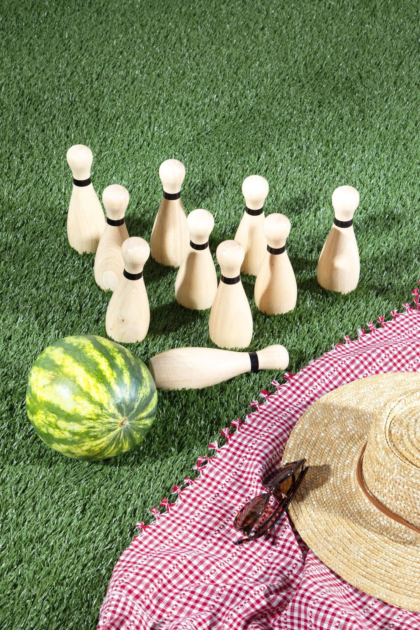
(1) How far back from the lens is the watermelon at 90,398 (meters)? Format: JSON
Solution: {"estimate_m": 1.45}
(2) Camera-to-sunglasses at 261,506 range (meters)? Format: JSON
Solution: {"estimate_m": 1.43}
(3) Farther one, pixel 45,126 or pixel 300,384? Format: JSON
Solution: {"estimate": "pixel 45,126"}
(4) Depth reading at the fallen bowling pin at 211,365 (meters)? Format: JSON
Solution: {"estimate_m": 1.63}
(5) Camera-to-pixel 124,457 range (meters)? Format: JSON
Solution: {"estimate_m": 1.55}
